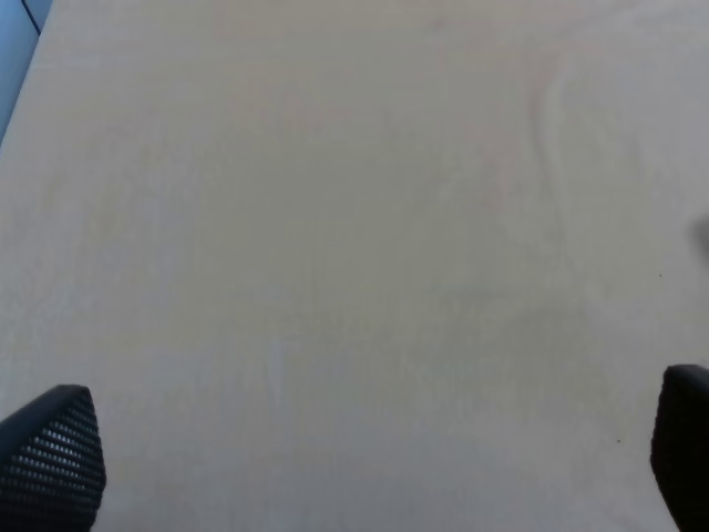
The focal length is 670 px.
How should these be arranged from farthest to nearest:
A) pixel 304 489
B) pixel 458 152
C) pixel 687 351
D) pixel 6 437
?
pixel 458 152 > pixel 687 351 > pixel 304 489 > pixel 6 437

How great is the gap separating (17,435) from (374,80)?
1.519ft

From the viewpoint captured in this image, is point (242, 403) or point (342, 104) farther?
point (342, 104)

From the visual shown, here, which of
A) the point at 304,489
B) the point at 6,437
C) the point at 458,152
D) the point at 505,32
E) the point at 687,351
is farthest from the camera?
the point at 505,32

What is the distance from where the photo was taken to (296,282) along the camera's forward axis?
0.422 metres

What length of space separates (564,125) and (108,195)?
0.325 m

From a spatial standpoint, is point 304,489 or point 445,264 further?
point 445,264

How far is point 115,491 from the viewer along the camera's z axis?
354 millimetres

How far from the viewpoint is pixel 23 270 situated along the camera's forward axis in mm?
433

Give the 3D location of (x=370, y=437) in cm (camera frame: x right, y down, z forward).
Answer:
(0.7, 9.2, 36.5)

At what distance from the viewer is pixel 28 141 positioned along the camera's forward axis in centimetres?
49.8

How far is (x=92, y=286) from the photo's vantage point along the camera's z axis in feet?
1.396

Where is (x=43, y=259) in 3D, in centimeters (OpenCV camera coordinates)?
(-20.1, -0.5, 43.7)

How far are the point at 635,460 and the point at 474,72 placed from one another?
30.9cm

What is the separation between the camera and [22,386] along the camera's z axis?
0.388 metres

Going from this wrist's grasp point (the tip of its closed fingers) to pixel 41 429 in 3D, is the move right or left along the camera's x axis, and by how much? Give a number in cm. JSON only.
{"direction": "left", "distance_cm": 5.0}

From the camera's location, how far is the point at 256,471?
357 mm

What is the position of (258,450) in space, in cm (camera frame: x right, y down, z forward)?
(-5.3, 9.8, 36.3)

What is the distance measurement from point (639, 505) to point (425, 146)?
0.266m

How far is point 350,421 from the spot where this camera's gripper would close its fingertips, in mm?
257

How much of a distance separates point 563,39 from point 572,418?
0.321 m

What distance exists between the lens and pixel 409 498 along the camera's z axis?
34.7 centimetres

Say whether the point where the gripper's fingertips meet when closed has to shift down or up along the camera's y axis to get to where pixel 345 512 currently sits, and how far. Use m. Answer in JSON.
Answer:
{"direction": "down", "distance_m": 0.096}

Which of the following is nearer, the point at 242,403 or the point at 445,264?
the point at 242,403

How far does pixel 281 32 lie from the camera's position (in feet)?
1.836

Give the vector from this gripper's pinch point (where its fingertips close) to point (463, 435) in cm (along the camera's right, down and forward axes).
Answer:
(5.3, 6.2, 24.4)

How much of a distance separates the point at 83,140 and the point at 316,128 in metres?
0.169
